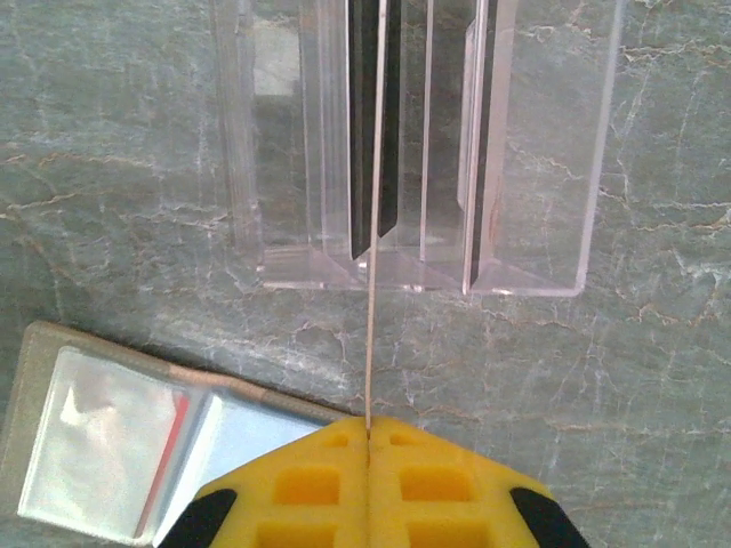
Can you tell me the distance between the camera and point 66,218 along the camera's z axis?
0.579ft

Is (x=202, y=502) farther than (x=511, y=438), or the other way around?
(x=511, y=438)

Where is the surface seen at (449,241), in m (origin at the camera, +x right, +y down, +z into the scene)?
(0.034, -0.012, 0.193)

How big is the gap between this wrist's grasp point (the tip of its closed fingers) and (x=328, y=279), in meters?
0.107

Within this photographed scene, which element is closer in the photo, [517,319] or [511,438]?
[517,319]

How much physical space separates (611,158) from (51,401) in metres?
0.260

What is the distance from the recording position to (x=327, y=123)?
0.175 m

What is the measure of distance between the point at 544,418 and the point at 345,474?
0.618ft

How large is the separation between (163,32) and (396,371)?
16.8 centimetres

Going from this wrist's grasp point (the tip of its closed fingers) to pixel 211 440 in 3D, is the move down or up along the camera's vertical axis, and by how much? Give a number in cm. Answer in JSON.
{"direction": "down", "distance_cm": 4.1}

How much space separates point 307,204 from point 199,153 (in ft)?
0.152

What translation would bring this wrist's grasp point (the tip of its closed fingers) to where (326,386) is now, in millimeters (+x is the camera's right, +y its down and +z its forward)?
(-21, 19, 117)

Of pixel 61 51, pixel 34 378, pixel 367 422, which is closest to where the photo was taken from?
pixel 367 422

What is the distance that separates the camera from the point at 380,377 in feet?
0.692

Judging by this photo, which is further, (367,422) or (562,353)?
(562,353)

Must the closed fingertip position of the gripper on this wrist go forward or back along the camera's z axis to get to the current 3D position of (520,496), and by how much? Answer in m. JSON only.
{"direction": "back", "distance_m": 0.032}

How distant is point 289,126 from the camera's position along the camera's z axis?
6.84 inches

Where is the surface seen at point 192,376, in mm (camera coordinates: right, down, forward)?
(-78, 46, 195)

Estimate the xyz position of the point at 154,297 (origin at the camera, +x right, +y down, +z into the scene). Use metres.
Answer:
(-0.092, 0.012, 0.189)

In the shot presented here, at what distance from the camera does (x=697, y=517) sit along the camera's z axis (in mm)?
258

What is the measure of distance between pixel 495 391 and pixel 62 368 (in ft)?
0.635

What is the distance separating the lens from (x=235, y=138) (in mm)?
173

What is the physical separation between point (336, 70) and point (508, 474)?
5.96 inches

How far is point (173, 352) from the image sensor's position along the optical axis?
198 mm

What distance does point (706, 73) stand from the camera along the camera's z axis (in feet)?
0.597

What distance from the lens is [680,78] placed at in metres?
0.181

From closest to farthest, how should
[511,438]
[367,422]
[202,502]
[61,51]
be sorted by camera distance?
[202,502] → [367,422] → [61,51] → [511,438]
